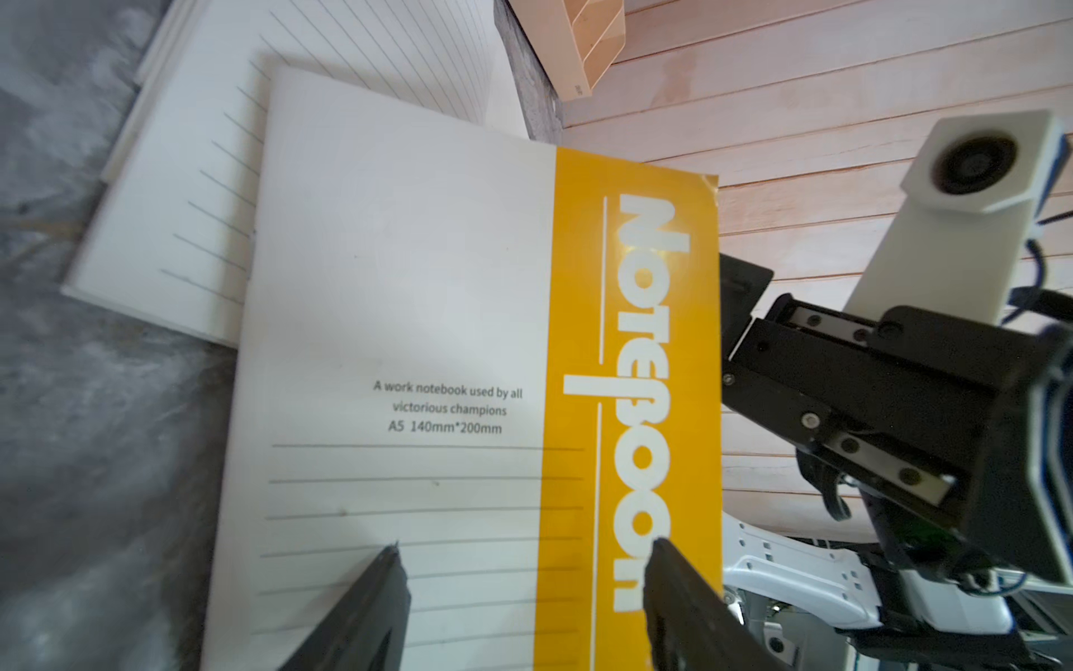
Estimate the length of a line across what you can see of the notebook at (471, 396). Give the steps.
Physical span ≈ 13.6 cm
Opposite edges: (237, 368), (719, 426)
Apparent span = √((719 - 237)² + (426 - 368)²) = 485 px
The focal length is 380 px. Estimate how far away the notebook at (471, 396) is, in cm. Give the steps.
Distance = focal length · physical span / apparent span = 380 · 13.6 / 485 = 10.7 cm
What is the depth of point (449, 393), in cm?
10.2
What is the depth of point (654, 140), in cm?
57.2
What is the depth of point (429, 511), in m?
0.10
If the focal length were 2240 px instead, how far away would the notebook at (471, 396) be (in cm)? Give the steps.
Distance = focal length · physical span / apparent span = 2240 · 13.6 / 485 = 62.8 cm
